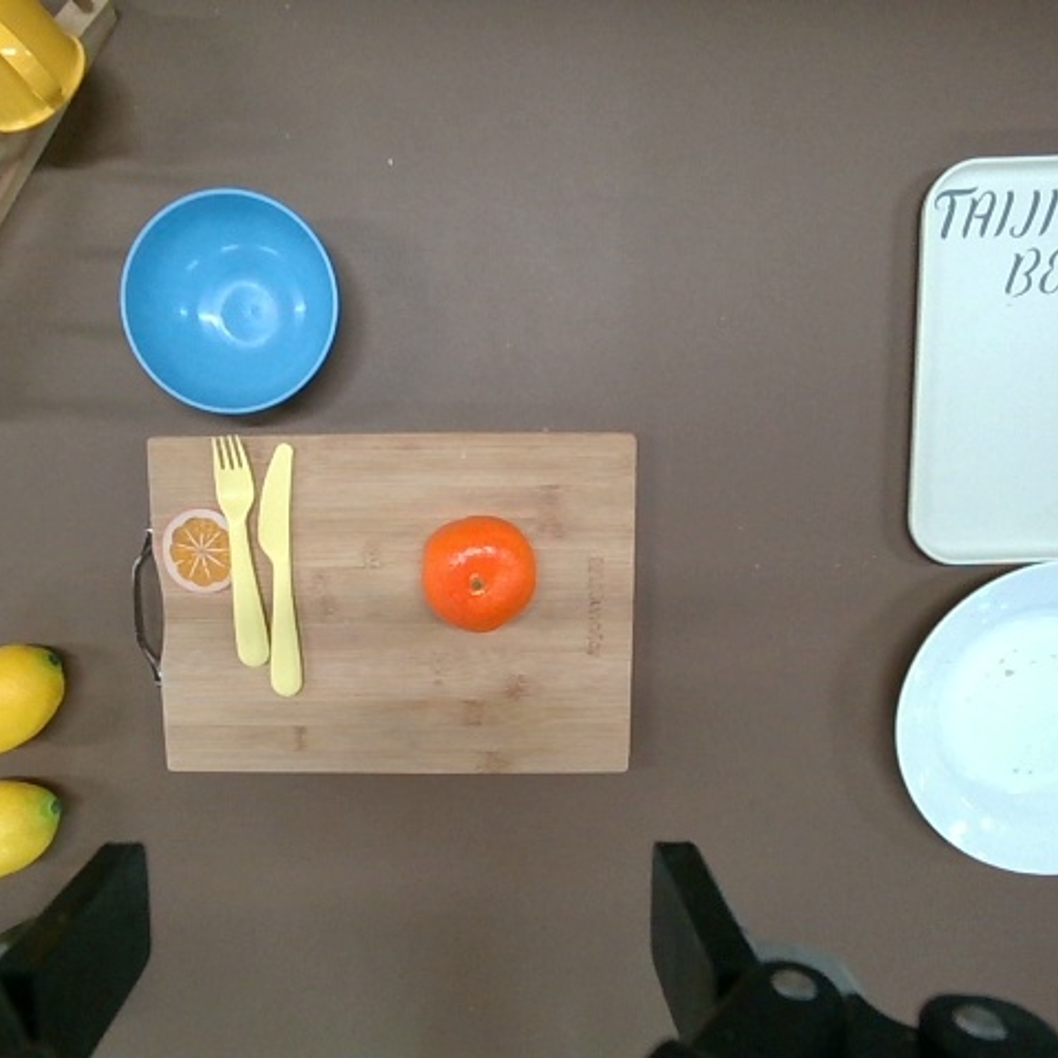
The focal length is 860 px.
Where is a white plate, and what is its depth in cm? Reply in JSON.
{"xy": [1034, 715], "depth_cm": 60.2}
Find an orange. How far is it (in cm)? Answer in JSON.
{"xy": [477, 574], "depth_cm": 52.4}
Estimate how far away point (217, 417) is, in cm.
58.5
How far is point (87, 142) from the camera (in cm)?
56.2
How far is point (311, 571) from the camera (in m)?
0.59
